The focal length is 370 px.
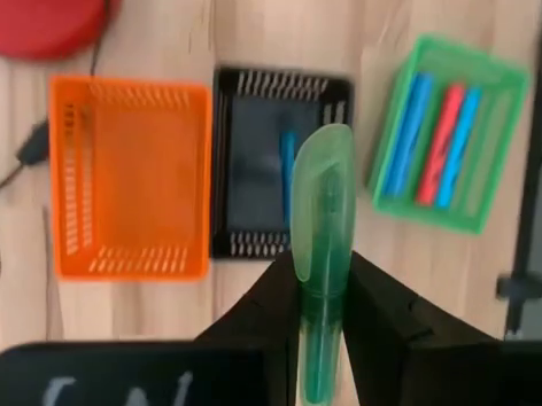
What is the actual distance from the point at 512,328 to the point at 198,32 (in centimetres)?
46.5

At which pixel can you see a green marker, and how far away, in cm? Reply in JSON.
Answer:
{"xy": [322, 226], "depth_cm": 8.3}

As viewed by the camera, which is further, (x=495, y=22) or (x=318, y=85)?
(x=495, y=22)

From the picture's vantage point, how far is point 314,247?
8.4 centimetres

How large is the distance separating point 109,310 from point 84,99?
19.0 centimetres

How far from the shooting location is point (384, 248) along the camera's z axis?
38.1 cm

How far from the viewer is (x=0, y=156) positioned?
0.320m

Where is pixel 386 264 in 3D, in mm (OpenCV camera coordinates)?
(121, 64, 384)

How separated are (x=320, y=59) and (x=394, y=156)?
11.6 cm

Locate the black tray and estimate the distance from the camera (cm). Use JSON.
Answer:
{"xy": [279, 162], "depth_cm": 35.3}

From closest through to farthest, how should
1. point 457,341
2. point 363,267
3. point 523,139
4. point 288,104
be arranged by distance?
1. point 457,341
2. point 363,267
3. point 288,104
4. point 523,139

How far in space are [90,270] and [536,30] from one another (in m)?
0.483

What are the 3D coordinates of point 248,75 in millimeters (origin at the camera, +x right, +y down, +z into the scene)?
(-18, -102, 297)

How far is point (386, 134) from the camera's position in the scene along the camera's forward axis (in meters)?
0.344

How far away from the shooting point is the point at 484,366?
37 mm

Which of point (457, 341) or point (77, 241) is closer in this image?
point (457, 341)

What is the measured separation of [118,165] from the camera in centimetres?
33.3

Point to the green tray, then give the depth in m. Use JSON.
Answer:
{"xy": [486, 159], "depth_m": 0.343}

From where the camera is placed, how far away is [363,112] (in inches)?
14.12

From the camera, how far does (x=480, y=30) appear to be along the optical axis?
1.192ft

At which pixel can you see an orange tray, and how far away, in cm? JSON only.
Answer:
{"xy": [130, 180], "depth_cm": 33.6}
